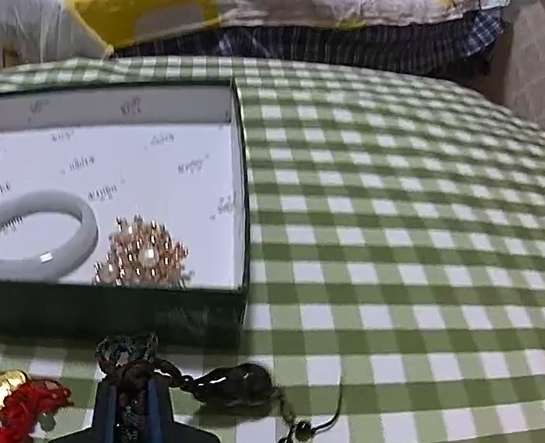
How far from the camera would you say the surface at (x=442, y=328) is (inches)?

8.4

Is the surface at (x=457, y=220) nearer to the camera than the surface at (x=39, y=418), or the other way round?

surface at (x=39, y=418)

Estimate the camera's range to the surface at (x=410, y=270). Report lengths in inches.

9.5

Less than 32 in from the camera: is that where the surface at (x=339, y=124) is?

Yes.

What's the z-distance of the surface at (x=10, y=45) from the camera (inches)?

25.1

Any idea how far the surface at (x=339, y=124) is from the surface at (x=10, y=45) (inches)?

22.5

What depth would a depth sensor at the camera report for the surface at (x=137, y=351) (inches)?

5.4

